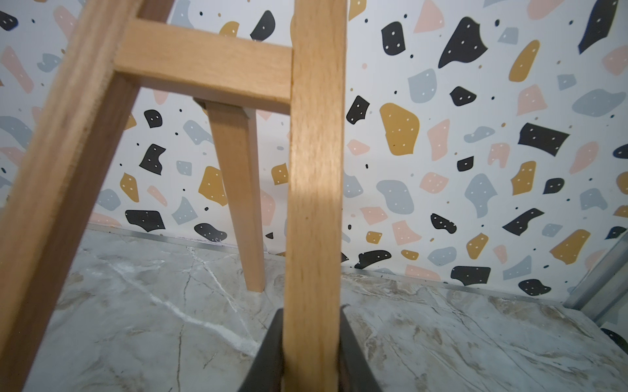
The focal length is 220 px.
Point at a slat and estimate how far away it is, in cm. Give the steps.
Location: (201, 64)
Endpoints: (119, 49), (290, 81)
Size in the image = √((290 - 119)² + (81 - 49)²) = 174 px
Real size ≈ 6.1 cm
Depth = focal length · real size / size in the image = 220 · 6.1 / 174 = 7.7 cm
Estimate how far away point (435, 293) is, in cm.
29.6
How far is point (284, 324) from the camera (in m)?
0.07
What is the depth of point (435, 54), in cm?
22.6
